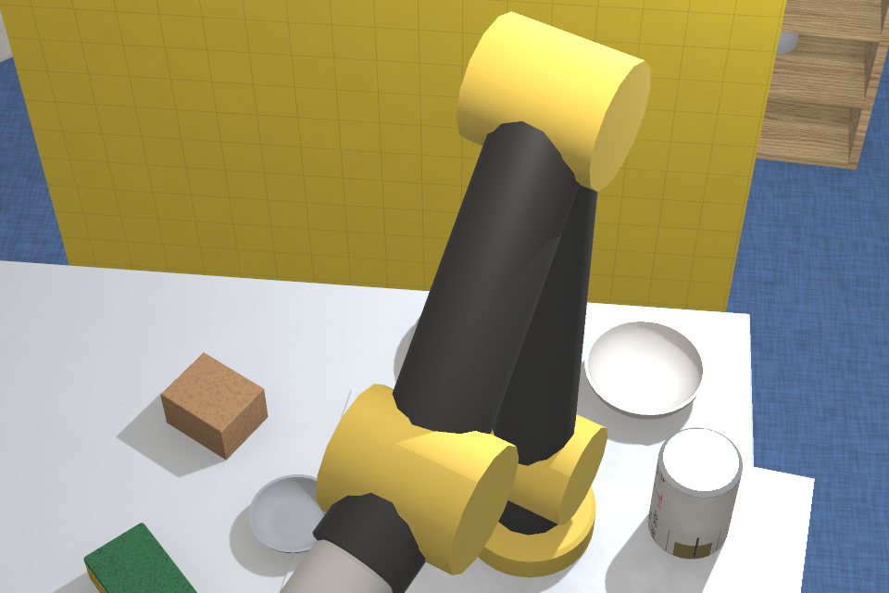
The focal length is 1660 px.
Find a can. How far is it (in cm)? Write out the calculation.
Location: (694, 492)
Edges: (654, 484), (734, 502)
Span in pixels = √((734 − 654)² + (502 − 484)²) = 82 px
Real span ≈ 7.2 cm
Distance from the camera = focal length × real span ÷ span in pixels = 1660 × 7.2 ÷ 82 = 145.8 cm
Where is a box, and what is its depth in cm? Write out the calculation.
Location: (215, 406)
Edges: (175, 380), (254, 430)
Span in pixels = √((254 − 175)² + (430 − 380)²) = 93 px
Real span ≈ 9.0 cm
Distance from the camera = focal length × real span ÷ span in pixels = 1660 × 9.0 ÷ 93 = 160.6 cm
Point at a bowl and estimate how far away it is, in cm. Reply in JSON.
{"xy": [644, 369], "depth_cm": 165.6}
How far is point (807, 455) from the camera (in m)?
2.568
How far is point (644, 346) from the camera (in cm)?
166.5
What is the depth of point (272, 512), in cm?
154.6
